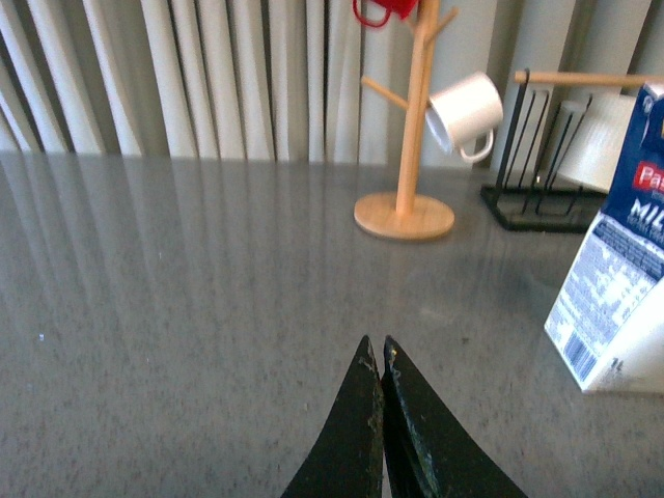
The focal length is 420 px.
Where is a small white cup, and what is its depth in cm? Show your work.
Location: (464, 112)
Opposite edges: (435, 137), (501, 104)
Span in pixels = sqrt((501 - 435)^2 + (137 - 104)^2) = 74 px
Physical span: about 8.0 cm
Distance = focal length * physical span / span in pixels = 420 * 8.0 / 74 = 45.4 cm
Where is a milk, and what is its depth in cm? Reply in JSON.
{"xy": [621, 259], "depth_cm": 26.4}
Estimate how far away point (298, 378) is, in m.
0.29
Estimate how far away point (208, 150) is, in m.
0.73
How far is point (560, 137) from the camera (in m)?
0.49
